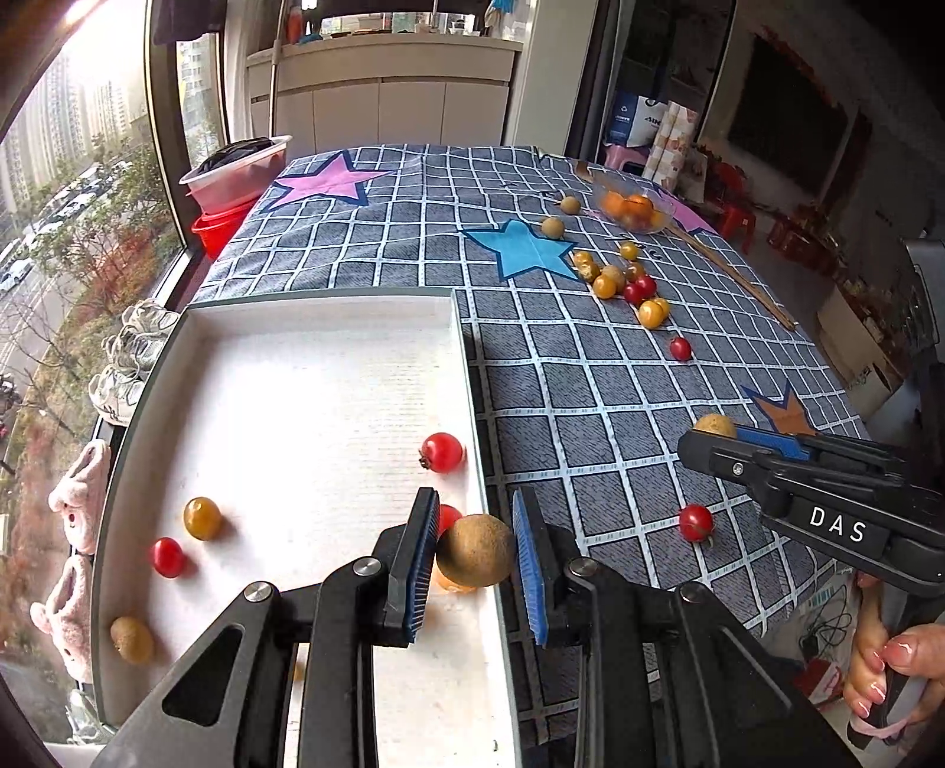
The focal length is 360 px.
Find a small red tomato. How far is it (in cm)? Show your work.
Position in the image: (441, 452)
Edge pixels: (442, 432), (442, 472)
Span in the image = 472 − 432 = 40 px
Physical span ≈ 2.1 cm
Depth = focal length × physical span / span in the image = 360 × 2.1 / 40 = 18.9 cm
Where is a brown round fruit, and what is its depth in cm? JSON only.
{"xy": [477, 550], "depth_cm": 10.1}
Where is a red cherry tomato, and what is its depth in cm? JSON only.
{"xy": [697, 523], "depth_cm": 17.6}
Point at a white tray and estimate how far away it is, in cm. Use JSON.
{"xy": [293, 409], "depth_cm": 20.5}
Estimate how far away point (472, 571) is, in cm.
10.1
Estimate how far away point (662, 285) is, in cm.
35.1
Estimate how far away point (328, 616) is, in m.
0.061
